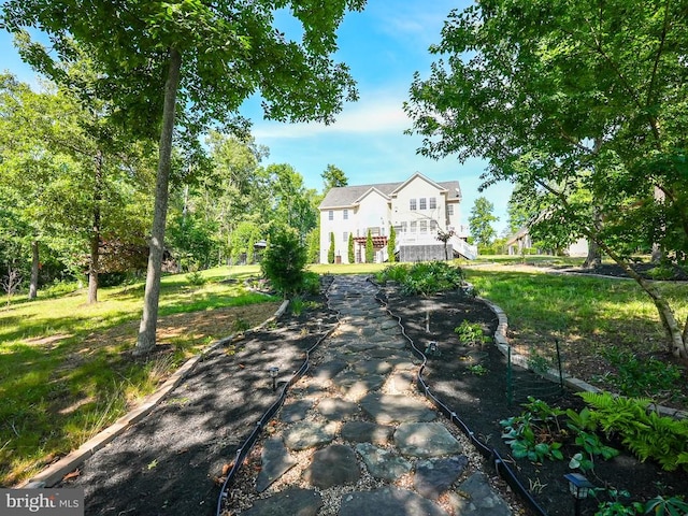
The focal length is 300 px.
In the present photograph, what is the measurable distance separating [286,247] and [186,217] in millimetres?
14968

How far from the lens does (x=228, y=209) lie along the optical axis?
33219mm

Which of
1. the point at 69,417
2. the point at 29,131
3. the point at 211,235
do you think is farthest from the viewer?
the point at 211,235

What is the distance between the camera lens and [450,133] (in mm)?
5824

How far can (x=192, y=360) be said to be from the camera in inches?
172

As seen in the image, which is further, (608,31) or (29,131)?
(29,131)

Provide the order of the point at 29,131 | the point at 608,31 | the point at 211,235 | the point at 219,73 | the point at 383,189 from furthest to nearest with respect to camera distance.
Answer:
the point at 383,189
the point at 211,235
the point at 29,131
the point at 219,73
the point at 608,31

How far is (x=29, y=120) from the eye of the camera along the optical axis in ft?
26.6

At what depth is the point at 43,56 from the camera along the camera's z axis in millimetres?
4742

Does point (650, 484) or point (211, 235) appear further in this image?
point (211, 235)

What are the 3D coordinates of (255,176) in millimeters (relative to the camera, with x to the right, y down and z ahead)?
(-10670, -9765, 36031)

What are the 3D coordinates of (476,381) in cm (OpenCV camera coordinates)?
(156, 145, 353)

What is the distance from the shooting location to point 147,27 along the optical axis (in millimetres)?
3938

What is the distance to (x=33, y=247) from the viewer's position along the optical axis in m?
14.5

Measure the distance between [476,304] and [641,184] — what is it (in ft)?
13.6

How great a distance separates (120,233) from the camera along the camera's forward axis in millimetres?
10039

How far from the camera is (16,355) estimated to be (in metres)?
4.95

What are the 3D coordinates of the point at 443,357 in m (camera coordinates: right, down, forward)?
(1.43, 1.43, 4.31)

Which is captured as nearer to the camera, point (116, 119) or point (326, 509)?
point (326, 509)

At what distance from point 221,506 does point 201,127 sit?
7.04 metres

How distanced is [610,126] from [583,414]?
13.9ft

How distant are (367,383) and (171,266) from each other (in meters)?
25.1

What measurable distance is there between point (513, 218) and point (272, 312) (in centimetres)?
3123
